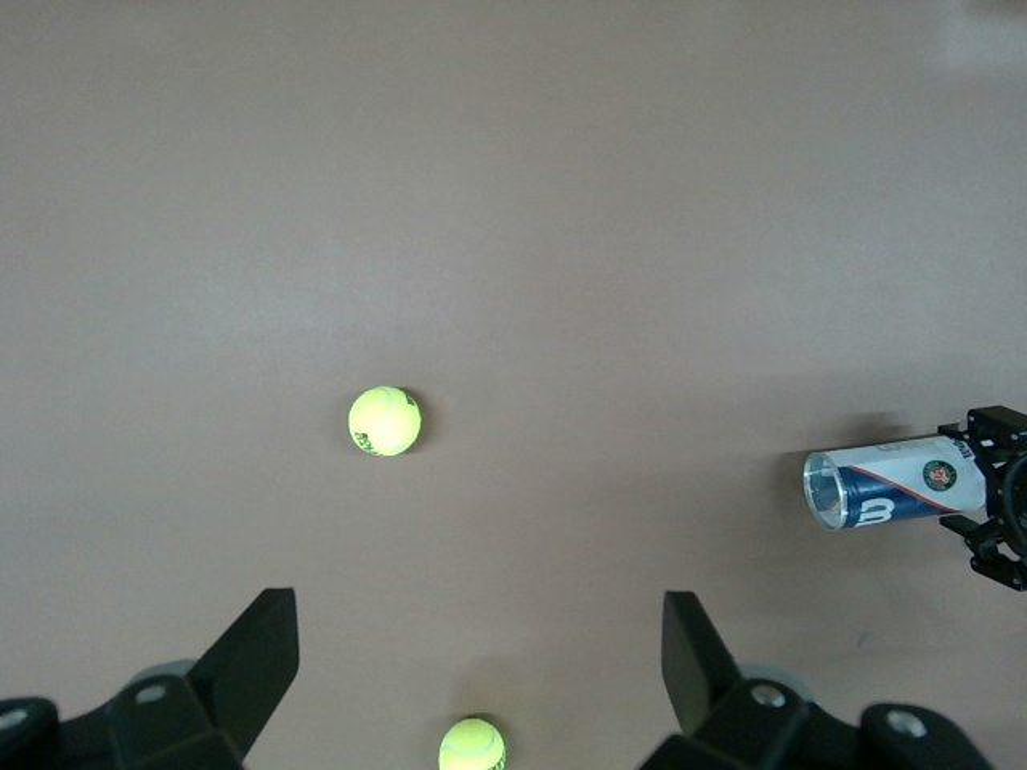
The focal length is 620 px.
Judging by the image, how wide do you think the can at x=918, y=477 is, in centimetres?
The can at x=918, y=477 is roughly 6.7 centimetres across.

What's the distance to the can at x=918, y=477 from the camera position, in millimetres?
Along the camera's viewing axis, the can at x=918, y=477 is 541 millimetres out.

